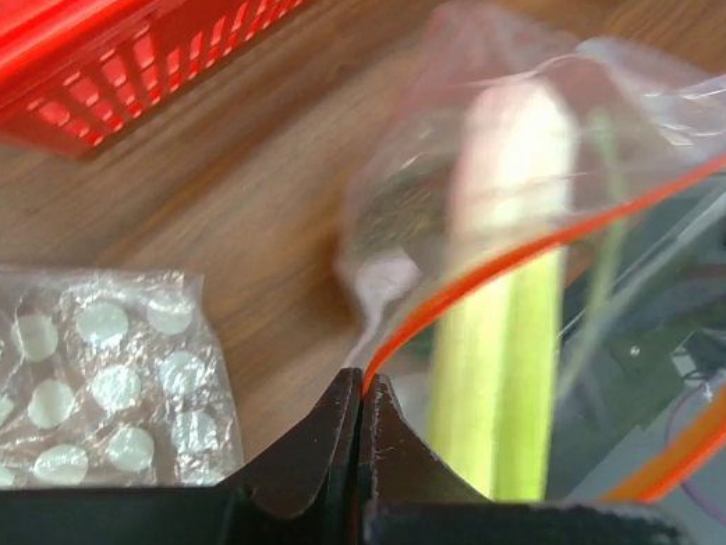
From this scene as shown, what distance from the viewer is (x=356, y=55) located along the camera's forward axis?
410 mm

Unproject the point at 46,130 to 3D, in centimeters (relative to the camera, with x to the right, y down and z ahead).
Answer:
(-13.6, -6.1, 24.1)

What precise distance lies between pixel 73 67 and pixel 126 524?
199 millimetres

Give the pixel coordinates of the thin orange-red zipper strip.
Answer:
(524, 251)

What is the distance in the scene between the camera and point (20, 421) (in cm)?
34.0

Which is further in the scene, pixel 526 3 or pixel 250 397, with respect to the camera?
pixel 526 3

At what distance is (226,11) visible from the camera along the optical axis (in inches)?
10.70

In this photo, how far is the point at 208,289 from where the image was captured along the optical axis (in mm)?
380

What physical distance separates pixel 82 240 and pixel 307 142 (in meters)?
0.163

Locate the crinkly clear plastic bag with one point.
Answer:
(496, 62)

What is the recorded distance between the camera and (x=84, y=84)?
22.0 cm

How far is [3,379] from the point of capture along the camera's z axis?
1.105 feet

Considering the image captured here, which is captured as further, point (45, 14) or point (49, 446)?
point (49, 446)

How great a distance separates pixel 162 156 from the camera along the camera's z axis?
0.370 meters

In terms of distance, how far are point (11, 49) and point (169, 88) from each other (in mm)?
220

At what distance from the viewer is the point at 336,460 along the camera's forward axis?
0.087 m

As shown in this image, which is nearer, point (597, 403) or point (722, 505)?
point (597, 403)

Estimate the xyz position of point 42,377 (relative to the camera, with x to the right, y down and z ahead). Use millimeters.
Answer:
(-199, 65, 345)

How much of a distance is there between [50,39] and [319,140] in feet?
0.891
